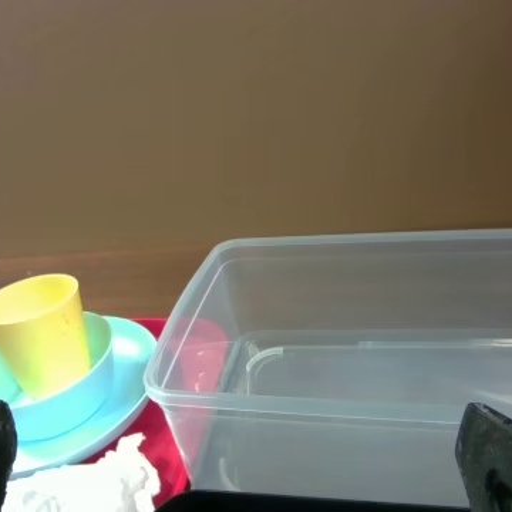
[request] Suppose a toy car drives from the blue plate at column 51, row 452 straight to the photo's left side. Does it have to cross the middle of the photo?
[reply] no
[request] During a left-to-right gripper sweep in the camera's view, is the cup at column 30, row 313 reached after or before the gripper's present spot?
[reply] before
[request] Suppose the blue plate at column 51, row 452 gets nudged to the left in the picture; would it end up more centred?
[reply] no
